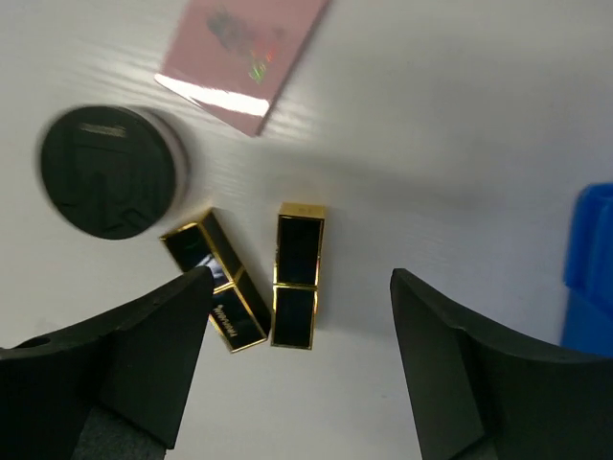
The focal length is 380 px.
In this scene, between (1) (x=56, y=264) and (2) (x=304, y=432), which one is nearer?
(1) (x=56, y=264)

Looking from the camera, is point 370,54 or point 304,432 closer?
point 370,54

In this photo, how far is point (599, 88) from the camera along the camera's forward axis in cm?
17.3

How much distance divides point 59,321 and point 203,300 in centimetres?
14.6

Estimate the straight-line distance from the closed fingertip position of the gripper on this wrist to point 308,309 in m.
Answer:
0.05

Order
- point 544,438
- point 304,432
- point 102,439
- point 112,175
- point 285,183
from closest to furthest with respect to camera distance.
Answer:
point 544,438
point 102,439
point 112,175
point 285,183
point 304,432

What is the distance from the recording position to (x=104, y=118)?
6.39 inches

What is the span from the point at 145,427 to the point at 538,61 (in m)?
0.21

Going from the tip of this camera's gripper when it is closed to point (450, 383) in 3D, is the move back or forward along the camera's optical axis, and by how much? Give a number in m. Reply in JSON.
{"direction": "back", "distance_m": 0.064}

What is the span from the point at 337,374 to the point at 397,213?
0.351ft

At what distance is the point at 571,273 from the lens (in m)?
0.20

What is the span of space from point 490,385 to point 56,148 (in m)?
0.19

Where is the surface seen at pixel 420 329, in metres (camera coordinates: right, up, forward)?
(0.031, -0.030, 0.110)

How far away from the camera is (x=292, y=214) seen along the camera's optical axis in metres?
0.18

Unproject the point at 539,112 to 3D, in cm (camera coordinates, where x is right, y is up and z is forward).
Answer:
(10.7, 5.5, 17.8)

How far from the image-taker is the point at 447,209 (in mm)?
194

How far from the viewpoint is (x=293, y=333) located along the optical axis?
0.648 ft

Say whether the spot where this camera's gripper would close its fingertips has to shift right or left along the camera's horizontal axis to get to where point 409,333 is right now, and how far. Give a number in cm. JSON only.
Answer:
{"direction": "right", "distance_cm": 3.6}

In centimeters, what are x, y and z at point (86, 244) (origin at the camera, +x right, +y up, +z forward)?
(-12.9, -1.0, 21.0)

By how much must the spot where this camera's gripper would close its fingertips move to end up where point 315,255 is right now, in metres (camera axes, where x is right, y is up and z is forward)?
(0.006, 0.005, 0.036)

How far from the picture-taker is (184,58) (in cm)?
17.2

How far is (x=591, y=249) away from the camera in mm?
184

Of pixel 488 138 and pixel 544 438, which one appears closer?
pixel 544 438

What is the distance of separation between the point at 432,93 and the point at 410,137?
0.02 metres

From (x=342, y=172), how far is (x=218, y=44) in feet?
0.27

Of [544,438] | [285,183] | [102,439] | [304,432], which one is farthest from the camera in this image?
[304,432]

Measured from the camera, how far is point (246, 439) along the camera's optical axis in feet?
0.82
